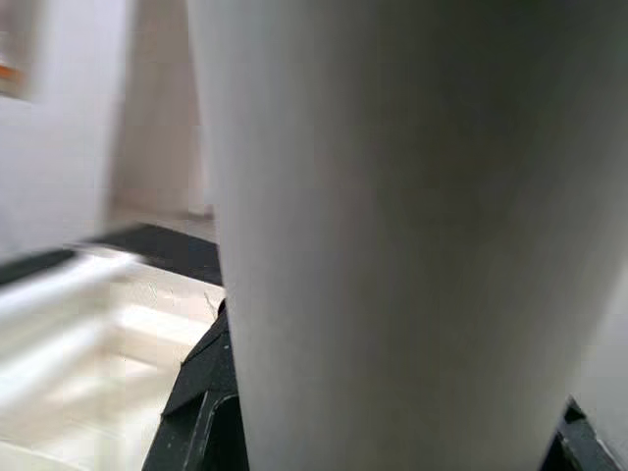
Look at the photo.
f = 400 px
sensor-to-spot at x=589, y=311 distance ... 0.050 m
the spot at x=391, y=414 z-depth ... 0.051 m
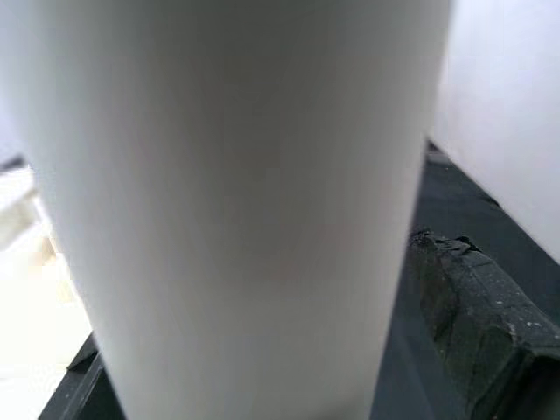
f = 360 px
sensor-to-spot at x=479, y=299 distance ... 0.065 m
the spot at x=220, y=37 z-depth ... 0.034 m
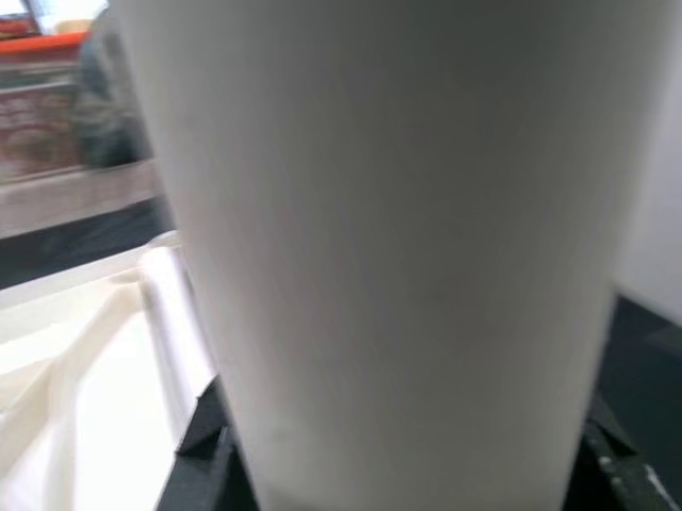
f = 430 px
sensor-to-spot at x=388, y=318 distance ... 0.049 m
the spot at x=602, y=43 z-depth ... 0.043 m
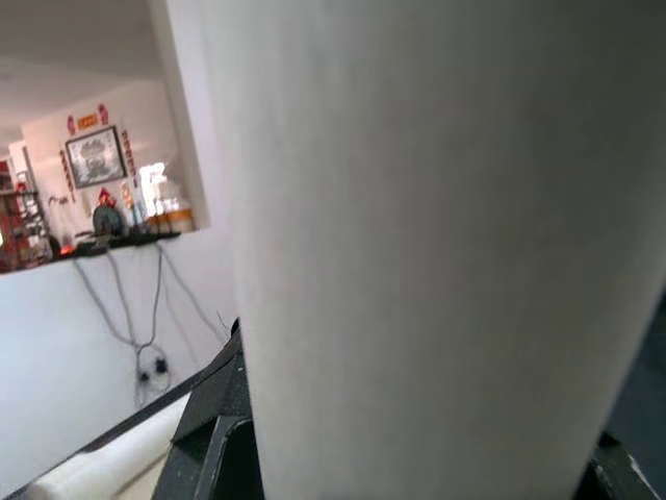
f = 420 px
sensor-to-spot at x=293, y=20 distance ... 0.044 m
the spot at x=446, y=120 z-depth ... 0.043 m
